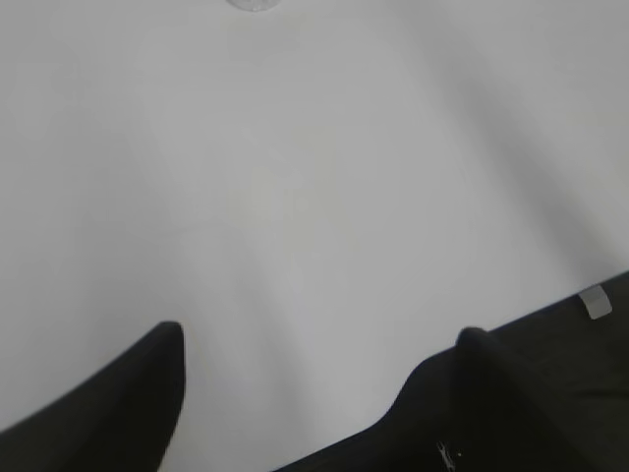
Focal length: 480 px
The point at (312,297) is how far from the camera, in inches? Return JSON.
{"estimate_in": 13.7}
Of the two, the point at (350,149) and the point at (108,325), which one is farther back? Return JSON.
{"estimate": "point at (350,149)"}
Distance, the point at (114,264) to the point at (108,325), in inches? Return JSON.
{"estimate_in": 1.8}
